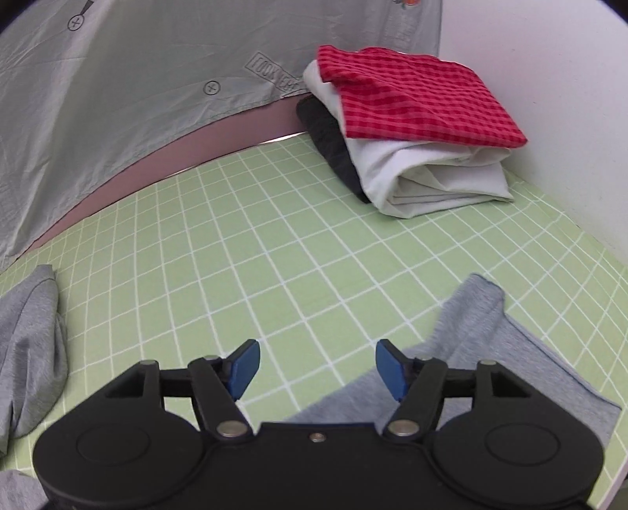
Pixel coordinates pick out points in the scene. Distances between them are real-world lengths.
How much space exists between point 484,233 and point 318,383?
25.8cm

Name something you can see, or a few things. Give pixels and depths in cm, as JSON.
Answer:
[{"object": "red checked garment", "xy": [412, 97], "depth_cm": 28.0}, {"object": "grey printed sheet", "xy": [130, 79], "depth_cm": 30.9}]

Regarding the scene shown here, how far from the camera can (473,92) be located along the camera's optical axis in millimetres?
313

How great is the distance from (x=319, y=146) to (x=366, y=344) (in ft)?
1.056

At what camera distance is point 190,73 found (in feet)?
1.184

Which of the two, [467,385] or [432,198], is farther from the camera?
[432,198]

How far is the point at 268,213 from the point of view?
34.7 cm

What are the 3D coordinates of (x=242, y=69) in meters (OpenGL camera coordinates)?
(-0.133, 0.348, -0.399)

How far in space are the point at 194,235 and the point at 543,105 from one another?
53.2 cm

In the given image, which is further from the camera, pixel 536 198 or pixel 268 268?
pixel 536 198

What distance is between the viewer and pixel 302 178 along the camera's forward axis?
0.397 meters

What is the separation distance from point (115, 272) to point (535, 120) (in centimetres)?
63.2

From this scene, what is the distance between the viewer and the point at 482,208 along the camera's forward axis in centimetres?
34.3

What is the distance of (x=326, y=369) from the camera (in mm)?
217

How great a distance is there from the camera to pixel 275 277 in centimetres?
28.0

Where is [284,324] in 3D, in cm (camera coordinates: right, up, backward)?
(-3.1, -4.4, -24.6)

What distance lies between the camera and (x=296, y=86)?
1.518 feet

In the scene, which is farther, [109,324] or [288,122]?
[288,122]
